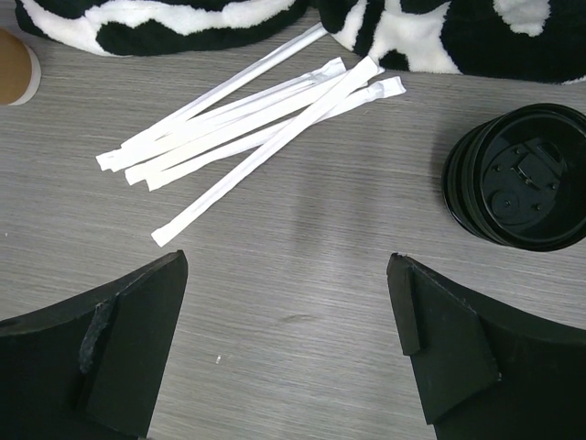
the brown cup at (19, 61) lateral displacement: left by 243 mm
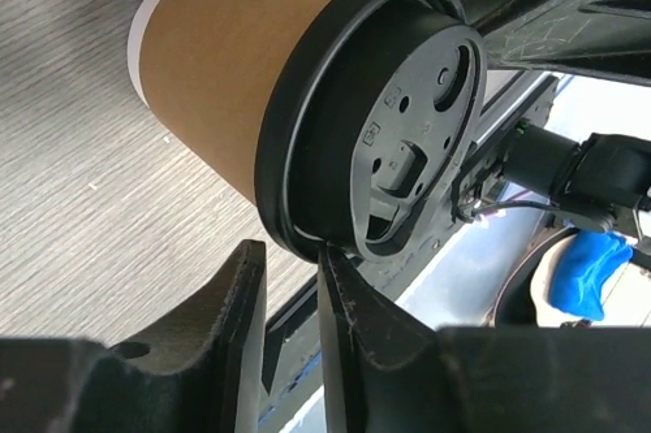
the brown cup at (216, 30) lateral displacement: left by 20 mm
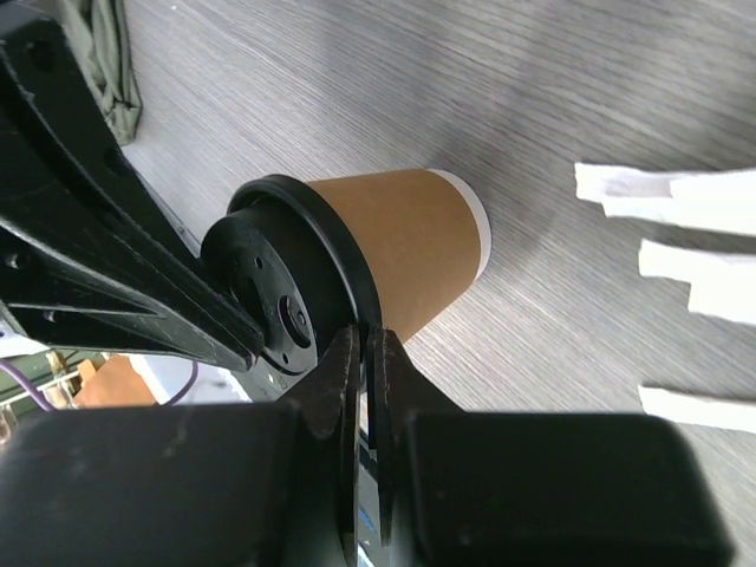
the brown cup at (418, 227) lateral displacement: right by 17 mm
